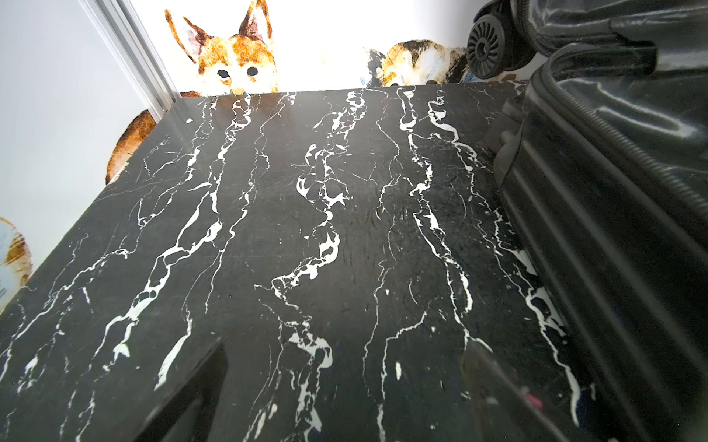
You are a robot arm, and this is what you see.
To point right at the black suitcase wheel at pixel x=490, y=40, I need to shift 0.14 m to the right and 0.12 m up.
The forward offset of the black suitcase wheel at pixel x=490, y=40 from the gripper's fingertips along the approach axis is 0.22 m.
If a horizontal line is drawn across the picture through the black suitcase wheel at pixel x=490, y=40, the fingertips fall below it.
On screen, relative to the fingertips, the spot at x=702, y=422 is lower.
